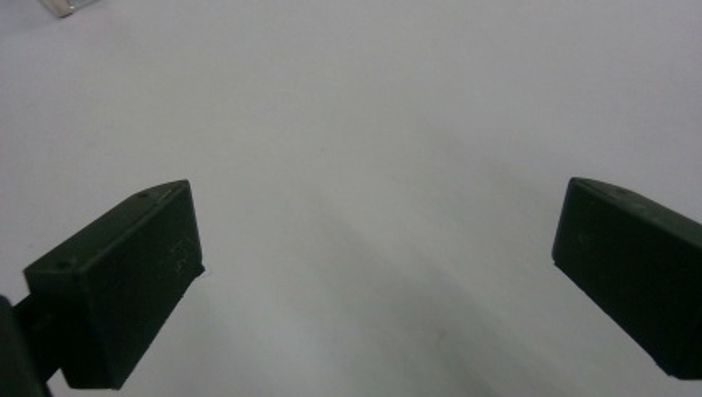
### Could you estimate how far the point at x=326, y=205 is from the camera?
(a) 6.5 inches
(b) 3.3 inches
a

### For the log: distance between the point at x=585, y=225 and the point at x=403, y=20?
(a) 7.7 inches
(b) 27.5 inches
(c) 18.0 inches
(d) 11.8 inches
a

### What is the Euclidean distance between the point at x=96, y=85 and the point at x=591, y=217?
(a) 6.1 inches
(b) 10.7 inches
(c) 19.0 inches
b

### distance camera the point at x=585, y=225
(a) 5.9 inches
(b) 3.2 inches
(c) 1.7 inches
b

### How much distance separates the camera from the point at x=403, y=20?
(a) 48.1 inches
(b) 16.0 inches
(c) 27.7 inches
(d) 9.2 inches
d

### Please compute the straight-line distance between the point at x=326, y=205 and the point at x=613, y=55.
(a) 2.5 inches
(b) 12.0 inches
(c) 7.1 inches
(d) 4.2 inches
c

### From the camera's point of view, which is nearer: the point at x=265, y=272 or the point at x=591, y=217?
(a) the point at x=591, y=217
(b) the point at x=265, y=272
a

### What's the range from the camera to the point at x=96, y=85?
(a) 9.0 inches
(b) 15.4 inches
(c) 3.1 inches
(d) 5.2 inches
a

